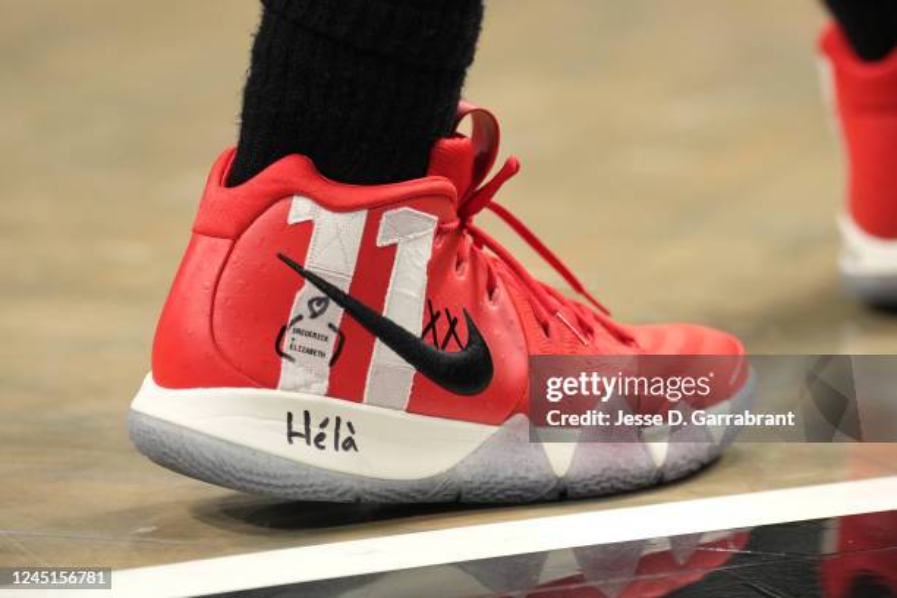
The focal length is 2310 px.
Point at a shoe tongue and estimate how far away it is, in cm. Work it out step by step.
Location: (453, 163)
Edge pixels: (446, 138), (463, 197)
Size in pixels = sqrt((463 - 446)^2 + (197 - 138)^2) = 61 px
True size ≈ 3.0 cm
Depth = focal length * true size / size in pixels = 2310 * 3.0 / 61 = 113.6 cm
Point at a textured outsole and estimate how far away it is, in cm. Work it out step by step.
Location: (463, 481)
Edge pixels: (134, 441), (714, 459)
Size in pixels = sqrt((714 - 134)^2 + (459 - 441)^2) = 580 px
True size ≈ 29.1 cm
Depth = focal length * true size / size in pixels = 2310 * 29.1 / 580 = 115.9 cm
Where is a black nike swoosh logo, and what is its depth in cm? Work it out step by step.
Location: (414, 348)
Edge pixels: (277, 255), (490, 381)
Size in pixels = sqrt((490 - 277)^2 + (381 - 255)^2) = 247 px
True size ≈ 12.1 cm
Depth = focal length * true size / size in pixels = 2310 * 12.1 / 247 = 113.2 cm
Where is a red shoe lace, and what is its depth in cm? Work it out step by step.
Location: (481, 241)
Edge pixels: (458, 117), (584, 343)
Size in pixels = sqrt((584 - 458)^2 + (343 - 117)^2) = 259 px
True size ≈ 13.4 cm
Depth = focal length * true size / size in pixels = 2310 * 13.4 / 259 = 119.5 cm
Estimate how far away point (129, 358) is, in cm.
152.9
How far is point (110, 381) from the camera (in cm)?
145.7
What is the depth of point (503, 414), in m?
1.167
